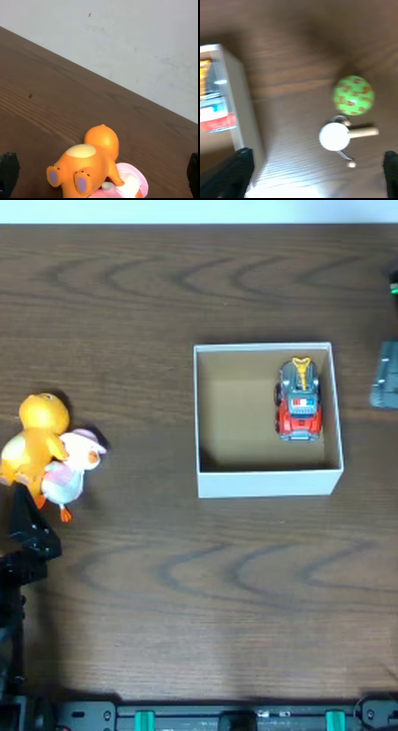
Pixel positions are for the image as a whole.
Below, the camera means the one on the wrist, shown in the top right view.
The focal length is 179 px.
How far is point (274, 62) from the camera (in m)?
0.325
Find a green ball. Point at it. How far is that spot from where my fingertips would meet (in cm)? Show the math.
Where the fingertips would meet: at (316, 163), depth ≈ 9.5 cm
Green ball: at (353, 94), depth ≈ 27.3 cm
Ahead = object depth - fingertip depth = 27.3 - 9.5 = 17.8 cm
Right of the fingertips ≈ 5.6 cm
Down from the fingertips ≈ -4.0 cm
Total distance = √(ahead² + right² + down²) = √(17.8² + 5.6² + (-4.0)²) = 19.1 cm
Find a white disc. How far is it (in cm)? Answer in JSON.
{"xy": [334, 136], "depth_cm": 32.6}
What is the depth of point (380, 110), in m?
0.341
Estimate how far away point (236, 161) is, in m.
0.080
